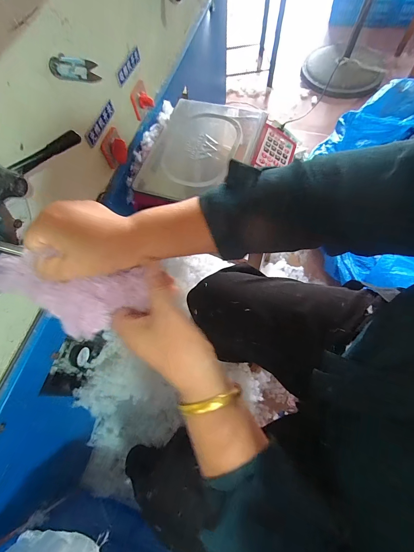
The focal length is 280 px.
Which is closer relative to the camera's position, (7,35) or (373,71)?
(7,35)

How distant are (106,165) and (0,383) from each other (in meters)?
0.428

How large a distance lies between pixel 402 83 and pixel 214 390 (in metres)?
1.633

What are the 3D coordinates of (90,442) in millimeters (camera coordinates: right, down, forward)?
(-305, 437, 728)

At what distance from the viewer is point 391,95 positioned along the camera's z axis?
1.250 metres

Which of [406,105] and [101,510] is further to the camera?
[406,105]

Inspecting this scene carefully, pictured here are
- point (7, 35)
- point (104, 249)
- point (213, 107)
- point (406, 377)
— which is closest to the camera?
point (406, 377)

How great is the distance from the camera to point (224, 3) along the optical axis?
940 mm

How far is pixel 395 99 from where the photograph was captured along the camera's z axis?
125.1 cm

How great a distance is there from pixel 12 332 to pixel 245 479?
16.43 inches

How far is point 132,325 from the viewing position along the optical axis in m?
0.268

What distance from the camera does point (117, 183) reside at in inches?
24.20

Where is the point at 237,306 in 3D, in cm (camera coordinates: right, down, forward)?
(5.0, 5.0, 45.3)

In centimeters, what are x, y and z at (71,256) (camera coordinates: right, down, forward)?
(-12.5, -1.8, 25.6)

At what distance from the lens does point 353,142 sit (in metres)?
1.167

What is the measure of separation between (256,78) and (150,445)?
168.7cm

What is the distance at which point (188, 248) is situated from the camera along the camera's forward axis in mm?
288

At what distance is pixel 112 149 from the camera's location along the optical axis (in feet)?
1.826

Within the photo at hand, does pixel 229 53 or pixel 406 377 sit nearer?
pixel 406 377

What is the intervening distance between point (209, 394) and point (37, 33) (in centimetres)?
49.4

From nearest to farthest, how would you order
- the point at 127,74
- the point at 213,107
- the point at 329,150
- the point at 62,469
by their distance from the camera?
the point at 127,74
the point at 213,107
the point at 62,469
the point at 329,150

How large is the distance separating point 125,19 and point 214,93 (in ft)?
2.958

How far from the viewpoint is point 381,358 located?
22.1 cm
